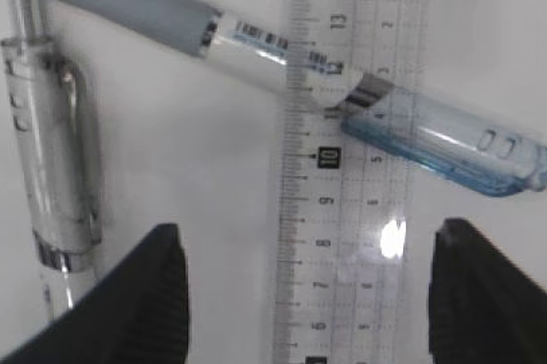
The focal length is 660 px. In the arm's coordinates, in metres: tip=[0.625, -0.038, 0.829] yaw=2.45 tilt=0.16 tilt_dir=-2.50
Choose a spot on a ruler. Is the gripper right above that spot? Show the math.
Ruler: at (351, 168)
Going straight down, the gripper lands at: (296, 169)
Offset right in the image ≈ 0.013 m
Offset up in the image ≈ 0.000 m
Image right, in the arm's axes = (cos(yaw), sin(yaw)) = (cos(2.45), sin(2.45)) = (-0.770, 0.638)
Image up, in the arm's axes = (-sin(yaw), cos(yaw)) = (-0.638, -0.770)
Move = offset right × image right + offset up × image up = 0.013 × (-0.770, 0.638) + 0.000 × (-0.638, -0.770) = (-0.010, 0.008) m
New position = tip + move = (0.625, -0.038) + (-0.010, 0.008) = (0.615, -0.030) m
Length of the move = √((-0.010)² + 0.008²) = 0.013 m
Lined up (within 0.02 m)? 0.013 < 0.02, so yes
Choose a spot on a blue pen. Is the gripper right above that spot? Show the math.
Blue pen: at (282, 59)
Going straight down, the gripper lands at: (296, 169)
Offset right in the image ≈ -0.004 m
Offset up in the image ≈ 0.027 m
Image right, in the arm's axes = (cos(yaw), sin(yaw)) = (cos(2.45), sin(2.45)) = (-0.770, 0.638)
Image up, in the arm's axes = (-sin(yaw), cos(yaw)) = (-0.638, -0.770)
Move = offset right × image right + offset up × image up = -0.004 × (-0.770, 0.638) + 0.027 × (-0.638, -0.770) = (-0.014, -0.023) m
New position = tip + move = (0.625, -0.038) + (-0.014, -0.023) = (0.611, -0.061) m
Length of the move = √((-0.014)² + (-0.023)²) = 0.027 m
Lined up (within 0.02 m)? 0.027 ≥ 0.02, so no
